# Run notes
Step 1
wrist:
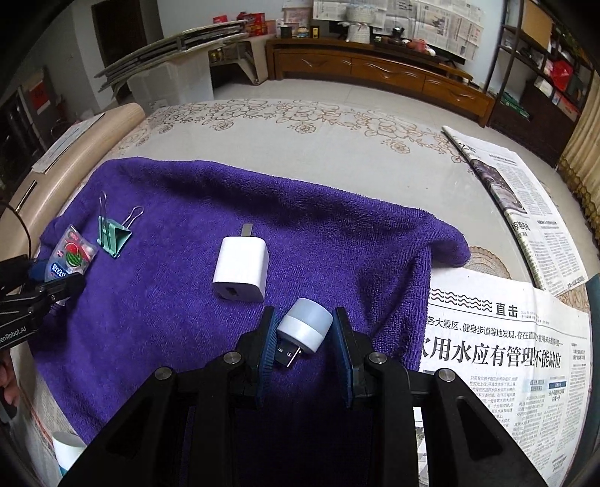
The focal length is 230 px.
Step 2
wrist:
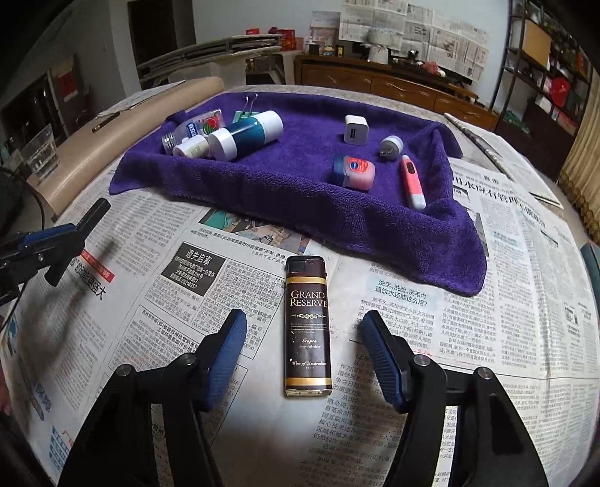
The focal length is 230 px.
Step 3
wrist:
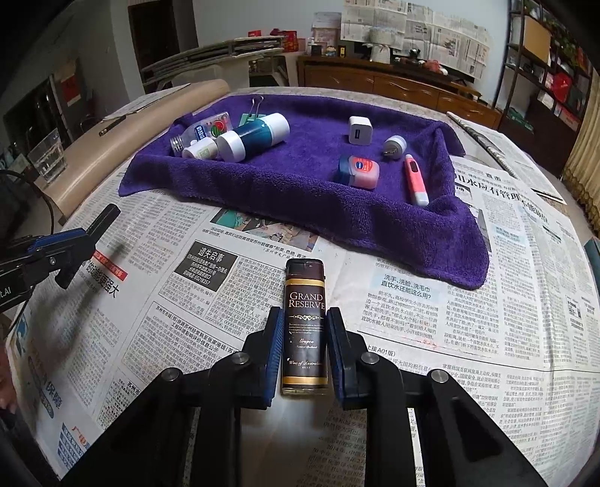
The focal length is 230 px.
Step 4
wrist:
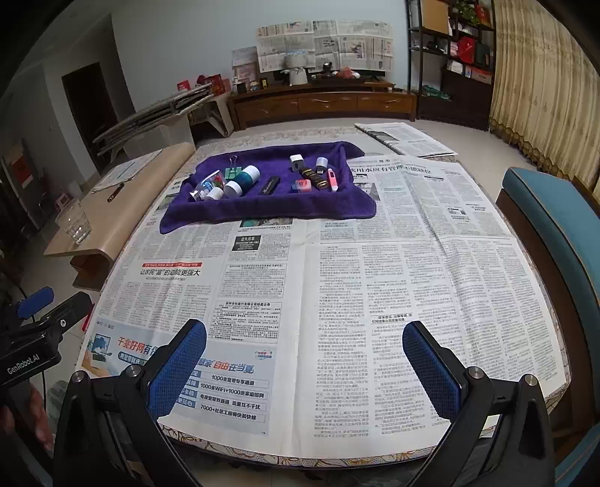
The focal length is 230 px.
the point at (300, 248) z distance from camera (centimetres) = 32.1
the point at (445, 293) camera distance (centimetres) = 24.6
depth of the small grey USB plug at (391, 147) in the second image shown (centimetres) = 20.3
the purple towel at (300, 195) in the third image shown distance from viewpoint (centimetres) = 14.8
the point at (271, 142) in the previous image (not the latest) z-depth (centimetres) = 22.1
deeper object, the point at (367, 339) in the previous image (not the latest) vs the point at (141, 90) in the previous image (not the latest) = point at (141, 90) in the previous image (not the latest)
